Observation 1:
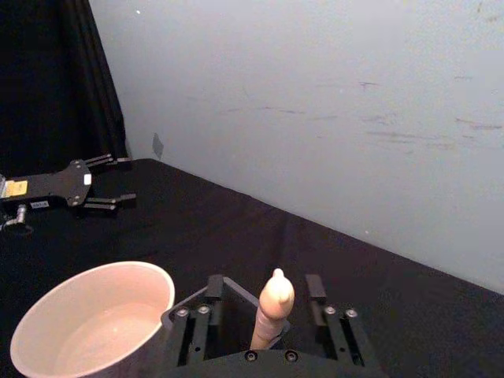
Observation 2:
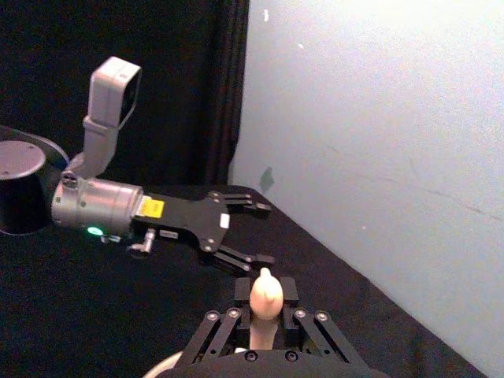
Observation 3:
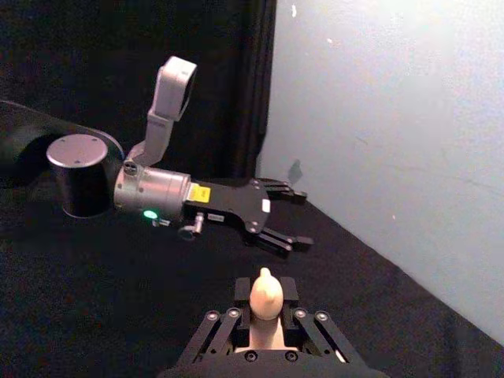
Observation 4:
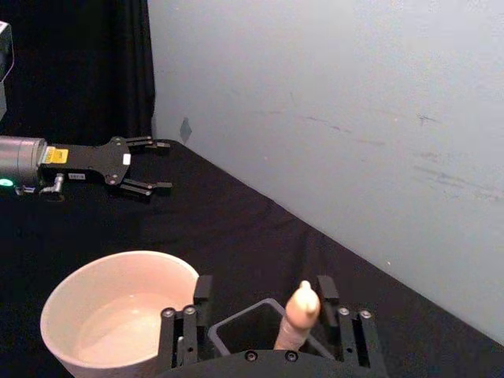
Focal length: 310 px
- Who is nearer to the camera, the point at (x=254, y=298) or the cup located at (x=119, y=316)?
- Looking at the point at (x=254, y=298) and the cup located at (x=119, y=316), what sits nearer the lens is the cup located at (x=119, y=316).
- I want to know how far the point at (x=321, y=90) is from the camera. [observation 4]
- Measured from the camera, the point at (x=321, y=90) is 47.7 cm away.
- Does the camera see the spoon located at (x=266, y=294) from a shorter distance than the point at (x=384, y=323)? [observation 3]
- Yes.
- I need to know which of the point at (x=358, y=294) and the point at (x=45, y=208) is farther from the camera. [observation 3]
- Comparing how far the point at (x=358, y=294) and the point at (x=45, y=208) are from the camera, the farther is the point at (x=45, y=208).
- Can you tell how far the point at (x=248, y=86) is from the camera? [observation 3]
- The camera depth at the point at (x=248, y=86) is 93.2 cm.
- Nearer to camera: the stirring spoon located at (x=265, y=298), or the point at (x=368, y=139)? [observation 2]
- Weighing the stirring spoon located at (x=265, y=298) against the point at (x=368, y=139) for camera distance, the nearer is the stirring spoon located at (x=265, y=298).
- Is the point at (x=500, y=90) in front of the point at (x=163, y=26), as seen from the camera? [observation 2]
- Yes.
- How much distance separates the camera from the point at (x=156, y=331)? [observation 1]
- The estimated depth of the point at (x=156, y=331) from the camera is 24.4 cm.
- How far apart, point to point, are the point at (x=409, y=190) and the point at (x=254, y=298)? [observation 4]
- The vector from the point at (x=409, y=190) to the point at (x=254, y=298) has a length of 24.3 cm.
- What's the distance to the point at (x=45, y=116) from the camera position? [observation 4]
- The photo places the point at (x=45, y=116) at a depth of 86.1 cm.
